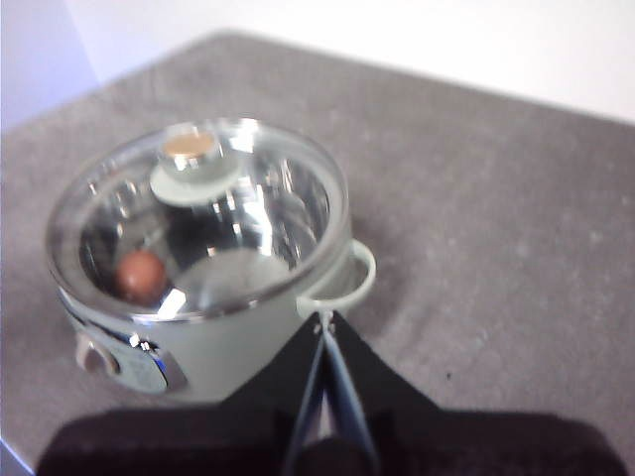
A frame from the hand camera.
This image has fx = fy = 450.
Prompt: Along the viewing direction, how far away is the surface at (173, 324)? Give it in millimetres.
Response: 290 mm

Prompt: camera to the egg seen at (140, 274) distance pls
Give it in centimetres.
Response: 38.5 cm

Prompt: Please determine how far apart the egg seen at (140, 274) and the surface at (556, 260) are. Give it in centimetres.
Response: 41.9 cm

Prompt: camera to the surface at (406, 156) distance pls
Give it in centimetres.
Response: 62.9 cm

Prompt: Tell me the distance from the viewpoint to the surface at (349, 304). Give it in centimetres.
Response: 31.3 cm

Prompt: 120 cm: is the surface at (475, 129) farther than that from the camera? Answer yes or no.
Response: no

